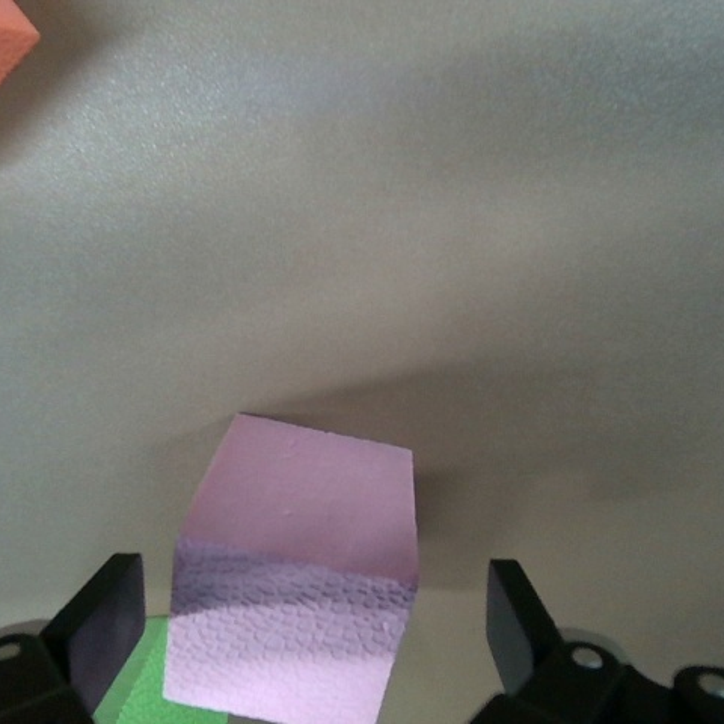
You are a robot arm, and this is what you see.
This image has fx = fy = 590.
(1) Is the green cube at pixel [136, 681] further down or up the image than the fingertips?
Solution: down
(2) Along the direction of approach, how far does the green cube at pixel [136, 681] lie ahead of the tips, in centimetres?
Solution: 4.0
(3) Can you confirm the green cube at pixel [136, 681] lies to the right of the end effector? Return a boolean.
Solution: false
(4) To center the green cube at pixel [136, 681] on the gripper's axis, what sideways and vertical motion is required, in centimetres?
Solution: left 6.8, down 5.4
